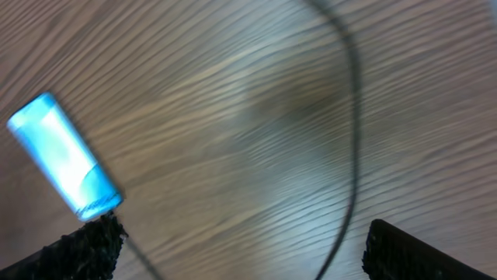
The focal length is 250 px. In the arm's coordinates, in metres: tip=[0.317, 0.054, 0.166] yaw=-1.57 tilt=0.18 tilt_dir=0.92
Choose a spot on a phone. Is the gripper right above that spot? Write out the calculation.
Phone: pixel (40, 125)
Where the gripper would land: (271, 119)
Gap right in the image ≈ -0.275 m
Gap up in the image ≈ -0.017 m
Image right, in the arm's axes = (cos(yaw), sin(yaw)) = (cos(-1.57), sin(-1.57)) = (0.001, -1.000)
Image up, in the arm's axes = (-sin(yaw), cos(yaw)) = (1.000, 0.001)
Move = gap right × image right + gap up × image up = -0.275 × (0.001, -1.000) + (-0.017) × (1.000, 0.001) = (-0.017, 0.275) m
Goal = tip + move = (0.317, 0.054) + (-0.017, 0.275) = (0.300, 0.329) m
Distance to move = √((-0.017)² + 0.275²) = 0.276 m
Lined up (within 0.02 m)? 0.276 ≥ 0.02, so no
